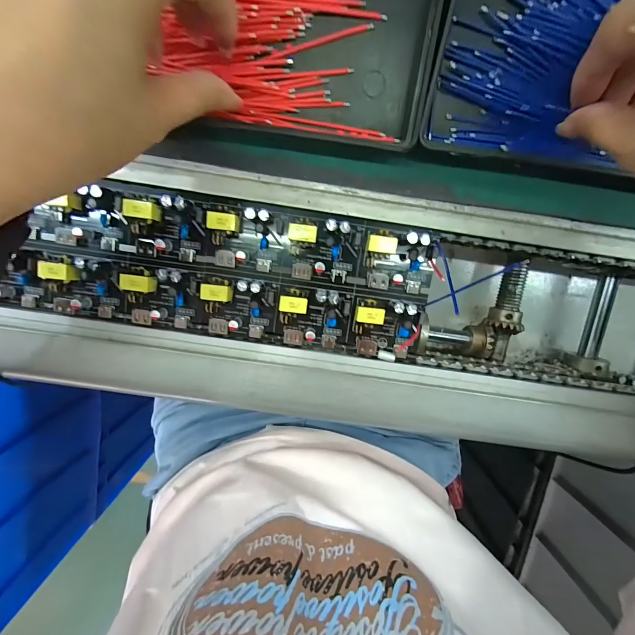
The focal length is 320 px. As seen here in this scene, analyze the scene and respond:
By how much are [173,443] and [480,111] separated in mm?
421

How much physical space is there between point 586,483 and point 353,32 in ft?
2.51

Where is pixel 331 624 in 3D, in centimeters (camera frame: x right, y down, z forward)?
(0.9, 18.4, 19.4)

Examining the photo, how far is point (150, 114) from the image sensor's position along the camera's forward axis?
12.7 cm

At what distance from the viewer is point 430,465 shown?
1.210 ft

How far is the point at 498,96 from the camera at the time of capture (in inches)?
7.19

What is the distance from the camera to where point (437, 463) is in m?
0.37

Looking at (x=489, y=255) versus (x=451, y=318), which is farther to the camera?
(x=451, y=318)

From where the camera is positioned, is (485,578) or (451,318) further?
(451,318)

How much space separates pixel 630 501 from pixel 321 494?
0.58 meters

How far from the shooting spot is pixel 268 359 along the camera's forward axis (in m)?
0.23

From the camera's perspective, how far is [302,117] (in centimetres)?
18.9

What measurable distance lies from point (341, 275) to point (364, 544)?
19.3cm

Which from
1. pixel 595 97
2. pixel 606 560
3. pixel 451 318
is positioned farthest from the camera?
pixel 606 560

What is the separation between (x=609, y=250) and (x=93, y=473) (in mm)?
941

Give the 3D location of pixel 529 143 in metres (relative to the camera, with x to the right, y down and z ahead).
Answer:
(0.125, -0.102, 0.191)

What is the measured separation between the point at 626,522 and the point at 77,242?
81.9 cm

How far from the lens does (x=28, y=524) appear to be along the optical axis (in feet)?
1.88

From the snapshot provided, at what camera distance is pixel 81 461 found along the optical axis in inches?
26.71

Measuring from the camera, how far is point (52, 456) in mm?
603

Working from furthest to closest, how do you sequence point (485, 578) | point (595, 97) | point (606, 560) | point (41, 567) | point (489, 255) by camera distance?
point (41, 567) > point (606, 560) > point (489, 255) > point (485, 578) > point (595, 97)

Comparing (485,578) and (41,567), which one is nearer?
(485,578)

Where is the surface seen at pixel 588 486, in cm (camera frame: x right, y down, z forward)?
(48.4, 30.2, 57.9)
